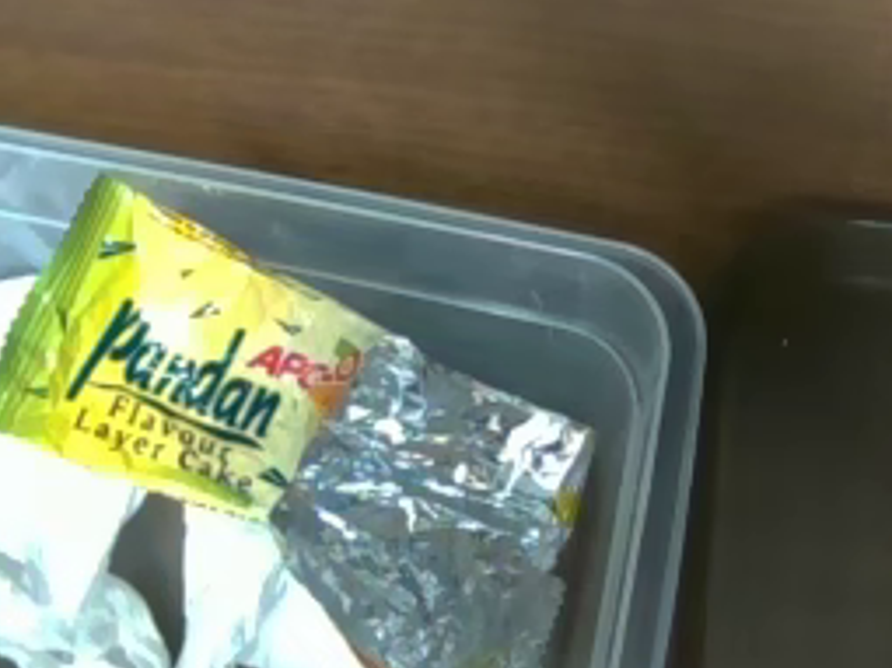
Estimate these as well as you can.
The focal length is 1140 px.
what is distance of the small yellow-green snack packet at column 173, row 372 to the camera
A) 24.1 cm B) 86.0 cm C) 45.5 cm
A
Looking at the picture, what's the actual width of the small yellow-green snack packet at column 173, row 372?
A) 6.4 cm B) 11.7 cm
A
